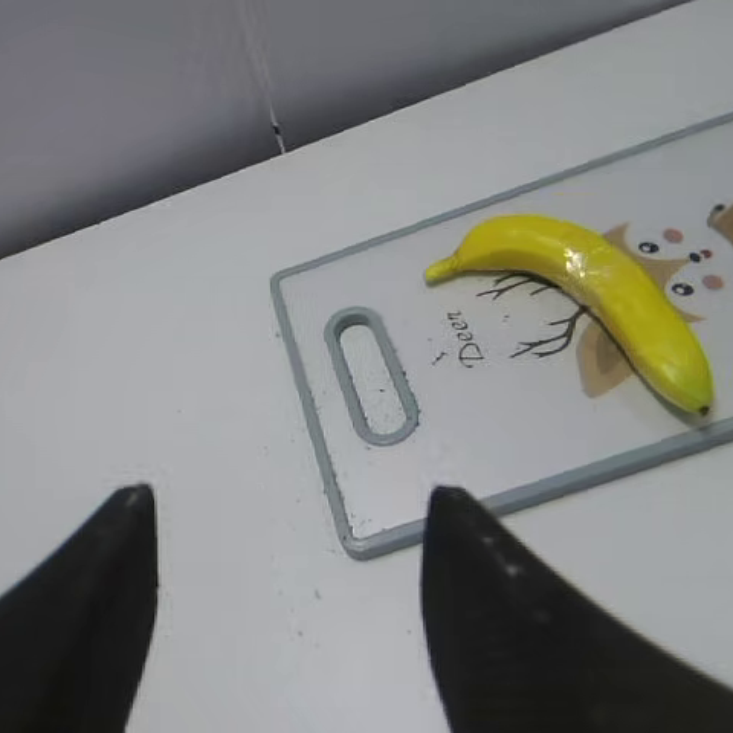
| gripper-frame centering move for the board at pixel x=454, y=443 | Right by 0.098m, then down by 0.128m. |
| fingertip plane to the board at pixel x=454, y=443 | 0.276m. |
